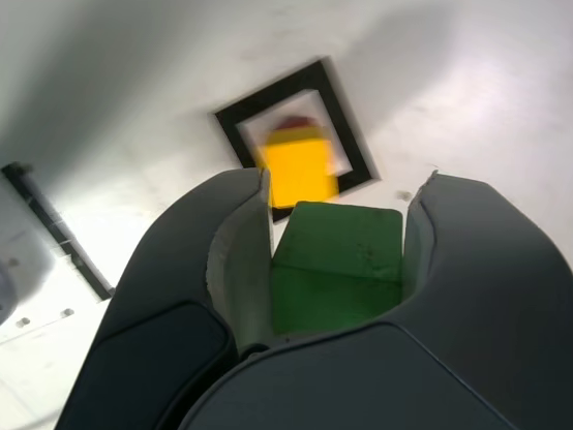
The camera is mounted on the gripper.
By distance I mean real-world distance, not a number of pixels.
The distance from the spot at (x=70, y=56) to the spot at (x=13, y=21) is 46mm.
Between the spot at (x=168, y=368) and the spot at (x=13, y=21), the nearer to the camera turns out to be the spot at (x=168, y=368).
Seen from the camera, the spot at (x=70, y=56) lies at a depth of 296mm.
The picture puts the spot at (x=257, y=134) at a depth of 318mm.
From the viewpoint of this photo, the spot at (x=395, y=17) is 282mm away.
